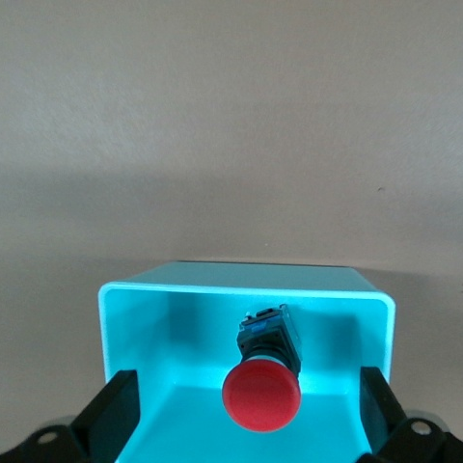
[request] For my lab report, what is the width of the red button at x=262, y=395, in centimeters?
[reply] About 3.7 centimeters, judging by the image.
